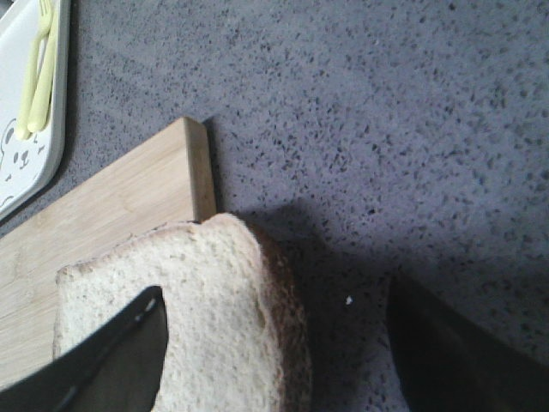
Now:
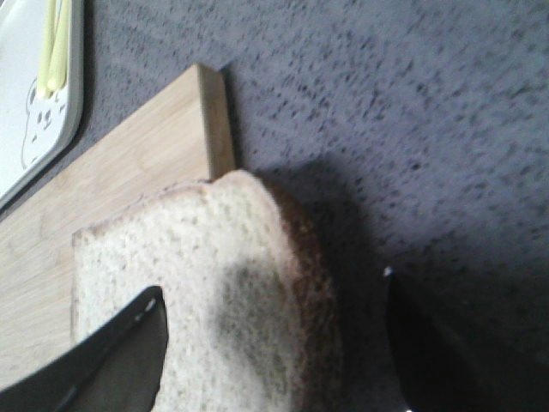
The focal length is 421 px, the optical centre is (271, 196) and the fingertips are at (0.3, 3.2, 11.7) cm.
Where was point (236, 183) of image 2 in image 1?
[222, 224]
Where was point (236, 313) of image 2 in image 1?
[220, 339]
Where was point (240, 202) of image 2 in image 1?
[226, 241]
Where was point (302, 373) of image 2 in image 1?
[278, 388]
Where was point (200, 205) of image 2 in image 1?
[188, 243]
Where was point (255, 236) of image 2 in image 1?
[238, 270]
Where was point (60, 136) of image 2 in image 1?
[40, 176]
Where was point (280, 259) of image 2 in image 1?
[261, 289]
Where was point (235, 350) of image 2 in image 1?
[219, 372]
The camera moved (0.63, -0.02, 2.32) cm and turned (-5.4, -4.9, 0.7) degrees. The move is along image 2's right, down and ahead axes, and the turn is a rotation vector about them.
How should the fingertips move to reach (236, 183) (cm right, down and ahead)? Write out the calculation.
Match in image 1: (222, 224)
Lens distortion: small
Corrected for the turn = (222, 224) rotated by (5.4, 4.9, -0.7) degrees = (258, 185)
Shift in x = 258 - 236 = 22 px
Pixels from centre = 258 - 271 = -13 px
Depth = (focal length * move right - pixels from centre * move ahead) / shift = (421 * 0.63 - (-13) * 2.32) / 22 = (265.23 - (-30.16)) / 22 = 295.39 / 22 = 13.4 cm
Right of the camera = (x - centre x) * depth / focal length = (236 - 271) * 13.4 / 421 = -1.1 cm
Down from the camera = (y - centre y) * depth / focal length = (183 - 196) * 13.4 / 421 = -0.4 cm
From the fingertips = (right, down, depth) - fingertips = (-1.1, -0.4, 13.4) - (0.3, 3.2, 11.7) = (-1.4, -3.6, 1.7) cm
Would the fingertips close on that exact spot? no
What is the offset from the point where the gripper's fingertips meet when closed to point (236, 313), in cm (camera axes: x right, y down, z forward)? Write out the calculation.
Match in image 1: (220, 339)
Lens distortion: small
Corrected for the turn = (220, 339) rotated by (5.4, 4.9, -0.7) degrees = (259, 296)
Shift in x = 259 - 236 = 23 px
Pixels from centre = 259 - 271 = -12 px
Depth = (focal length * move right - pixels from centre * move ahead) / shift = (421 * 0.63 - (-12) * 2.32) / 23 = (265.23 - (-27.84)) / 23 = 293.07 / 23 = 12.7 cm
Right of the camera = (x - centre x) * depth / focal length = (236 - 271) * 12.7 / 421 = -1.1 cm
Down from the camera = (y - centre y) * depth / focal length = (313 - 196) * 12.7 / 421 = 3.5 cm
From the fingertips = (right, down, depth) - fingertips = (-1.1, 3.5, 12.7) - (0.3, 3.2, 11.7) = (-1.4, 0.3, 1.0) cm
Would the fingertips close on that exact spot? maybe
